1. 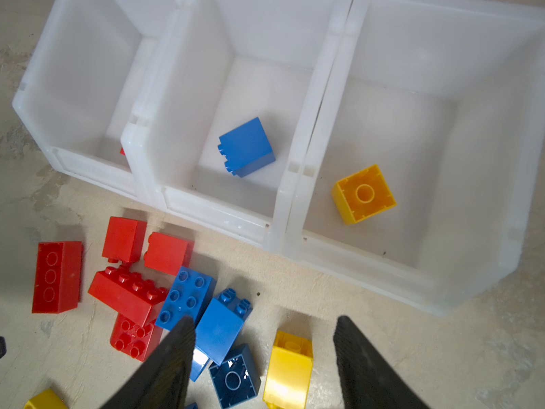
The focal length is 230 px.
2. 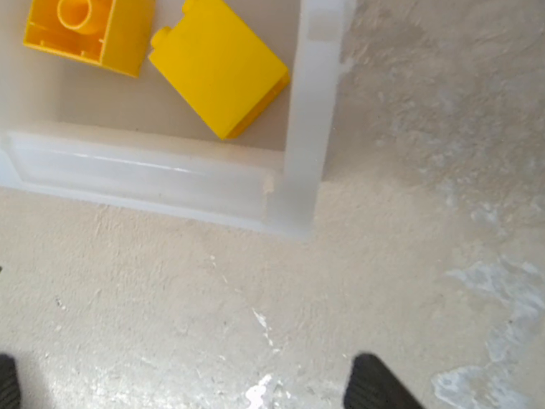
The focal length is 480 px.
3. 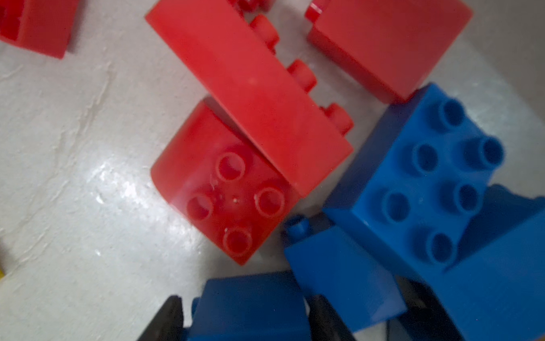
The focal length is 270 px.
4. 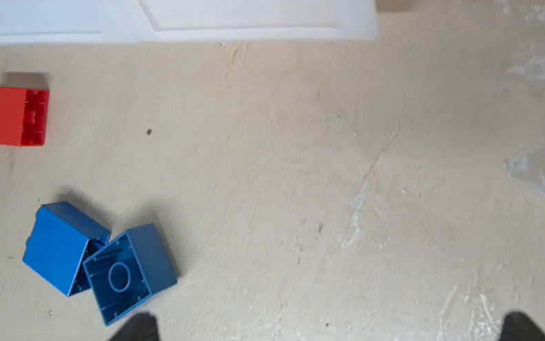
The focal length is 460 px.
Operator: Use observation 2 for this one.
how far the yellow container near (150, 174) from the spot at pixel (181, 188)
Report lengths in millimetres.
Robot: 11 mm
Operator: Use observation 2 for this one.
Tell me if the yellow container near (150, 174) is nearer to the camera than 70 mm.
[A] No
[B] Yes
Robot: [A]
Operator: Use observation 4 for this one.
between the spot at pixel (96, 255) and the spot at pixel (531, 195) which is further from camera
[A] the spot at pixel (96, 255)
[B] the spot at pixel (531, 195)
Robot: [A]
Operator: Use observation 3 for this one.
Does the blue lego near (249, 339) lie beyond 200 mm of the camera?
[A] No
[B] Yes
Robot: [A]
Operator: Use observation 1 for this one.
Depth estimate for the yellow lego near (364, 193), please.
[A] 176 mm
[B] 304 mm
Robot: [A]
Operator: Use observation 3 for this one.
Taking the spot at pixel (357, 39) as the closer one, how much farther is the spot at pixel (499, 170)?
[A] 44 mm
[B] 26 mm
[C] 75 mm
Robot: [B]
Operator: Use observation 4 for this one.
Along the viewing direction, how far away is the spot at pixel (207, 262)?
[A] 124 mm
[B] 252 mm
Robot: [B]
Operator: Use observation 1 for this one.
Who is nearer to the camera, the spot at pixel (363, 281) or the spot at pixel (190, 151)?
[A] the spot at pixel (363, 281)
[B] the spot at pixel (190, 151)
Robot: [A]
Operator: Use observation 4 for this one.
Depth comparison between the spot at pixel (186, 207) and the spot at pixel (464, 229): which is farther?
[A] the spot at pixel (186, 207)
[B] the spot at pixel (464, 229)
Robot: [A]
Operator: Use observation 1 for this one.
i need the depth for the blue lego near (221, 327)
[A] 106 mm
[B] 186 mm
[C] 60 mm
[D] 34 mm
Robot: [B]
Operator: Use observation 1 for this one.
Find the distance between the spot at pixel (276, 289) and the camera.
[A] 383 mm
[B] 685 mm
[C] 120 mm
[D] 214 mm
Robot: [D]
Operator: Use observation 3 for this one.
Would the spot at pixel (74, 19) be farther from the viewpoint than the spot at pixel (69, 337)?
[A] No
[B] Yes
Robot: [A]
